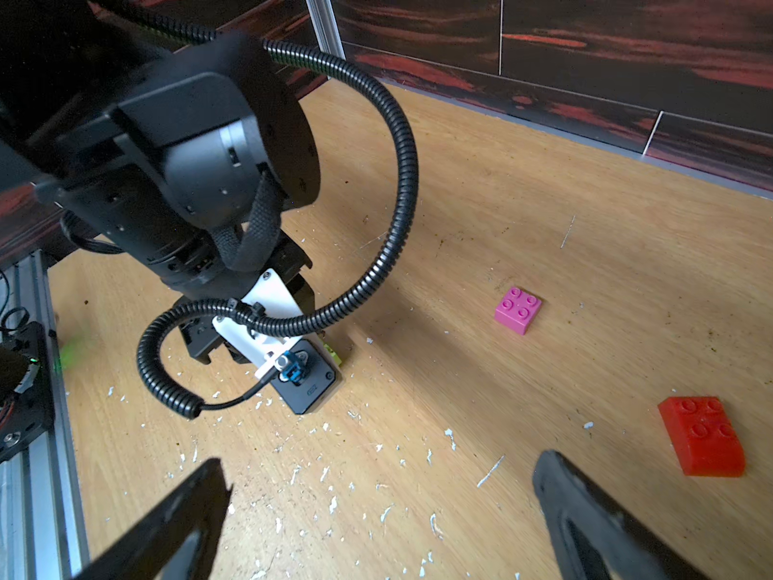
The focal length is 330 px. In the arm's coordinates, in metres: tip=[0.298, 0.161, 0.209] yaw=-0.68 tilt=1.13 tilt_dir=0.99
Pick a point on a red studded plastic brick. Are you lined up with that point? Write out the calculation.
Red studded plastic brick: at (709, 450)
Going straight down, the gripper lands at: (427, 524)
Error right in the picture ≈ 0.197 m
Error up in the picture ≈ 0.037 m
Picture right, in the arm's axes = (cos(yaw), sin(yaw)) = (cos(-0.68), sin(-0.68)) = (0.778, -0.629)
Picture up, in the arm's axes = (-sin(yaw), cos(yaw)) = (0.629, 0.778)
Move = error right * picture right + error up * picture up = 0.197 * (0.778, -0.629) + 0.037 * (0.629, 0.778) = (0.177, -0.095) m
Target = tip + move = (0.298, 0.161) + (0.177, -0.095) = (0.475, 0.066) m
Length of the move = sqrt(0.177^2 + (-0.095)^2) = 0.201 m
Lined up (within 0.02 m)? 0.201 >= 0.02, so no
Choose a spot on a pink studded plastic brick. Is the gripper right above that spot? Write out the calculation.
Pink studded plastic brick: at (519, 307)
Going straight down, the gripper lands at: (427, 524)
Error right in the picture ≈ 0.104 m
Error up in the picture ≈ 0.160 m
Picture right, in the arm's axes = (cos(yaw), sin(yaw)) = (cos(-0.68), sin(-0.68)) = (0.778, -0.629)
Picture up, in the arm's axes = (-sin(yaw), cos(yaw)) = (0.629, 0.778)
Move = error right * picture right + error up * picture up = 0.104 * (0.778, -0.629) + 0.160 * (0.629, 0.778) = (0.182, 0.059) m
Target = tip + move = (0.298, 0.161) + (0.182, 0.059) = (0.480, 0.220) m
Length of the move = sqrt(0.182^2 + 0.059^2) = 0.191 m
Lined up (within 0.02 m)? 0.191 >= 0.02, so no
